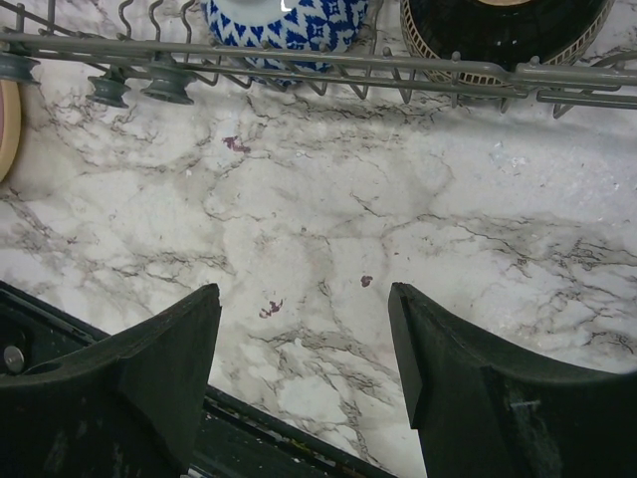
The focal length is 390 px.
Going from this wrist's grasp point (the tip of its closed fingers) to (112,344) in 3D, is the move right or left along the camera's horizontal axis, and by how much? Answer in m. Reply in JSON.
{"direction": "left", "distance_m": 0.043}

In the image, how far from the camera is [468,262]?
0.864ft

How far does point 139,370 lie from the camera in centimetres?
8.5

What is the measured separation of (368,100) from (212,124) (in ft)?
0.419

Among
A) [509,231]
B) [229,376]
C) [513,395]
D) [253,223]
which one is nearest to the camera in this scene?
[513,395]

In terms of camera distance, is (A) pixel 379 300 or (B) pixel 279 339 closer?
(A) pixel 379 300

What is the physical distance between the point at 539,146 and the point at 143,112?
30.8cm

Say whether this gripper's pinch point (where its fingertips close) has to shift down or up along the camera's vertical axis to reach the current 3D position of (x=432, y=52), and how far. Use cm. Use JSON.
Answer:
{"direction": "up", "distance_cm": 12.2}

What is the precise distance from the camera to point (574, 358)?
0.819 ft

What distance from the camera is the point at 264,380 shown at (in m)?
0.327

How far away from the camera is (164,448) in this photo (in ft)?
0.319

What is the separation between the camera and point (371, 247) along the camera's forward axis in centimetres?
28.4

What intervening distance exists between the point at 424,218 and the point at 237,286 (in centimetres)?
16.0

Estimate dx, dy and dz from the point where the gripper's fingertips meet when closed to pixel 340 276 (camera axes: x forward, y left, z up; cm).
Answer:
(14.5, -2.0, -0.6)

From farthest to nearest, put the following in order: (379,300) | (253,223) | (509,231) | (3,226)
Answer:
(3,226) > (253,223) > (379,300) > (509,231)

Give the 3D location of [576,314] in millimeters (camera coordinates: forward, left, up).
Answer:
(246, -163, -46)

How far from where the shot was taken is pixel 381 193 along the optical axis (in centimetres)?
27.6

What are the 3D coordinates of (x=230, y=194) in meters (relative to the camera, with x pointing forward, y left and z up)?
(0.315, 0.074, 0.038)

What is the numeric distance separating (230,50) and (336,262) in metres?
0.160

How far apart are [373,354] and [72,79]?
0.360m

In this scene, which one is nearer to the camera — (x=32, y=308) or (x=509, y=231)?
(x=509, y=231)

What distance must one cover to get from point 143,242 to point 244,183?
0.116m

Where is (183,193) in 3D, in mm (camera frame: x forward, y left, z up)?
(330, 117, 41)

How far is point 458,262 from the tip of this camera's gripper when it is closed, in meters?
0.153

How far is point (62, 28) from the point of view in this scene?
33.5cm

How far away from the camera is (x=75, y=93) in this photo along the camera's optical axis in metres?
0.354

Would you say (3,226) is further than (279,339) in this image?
Yes
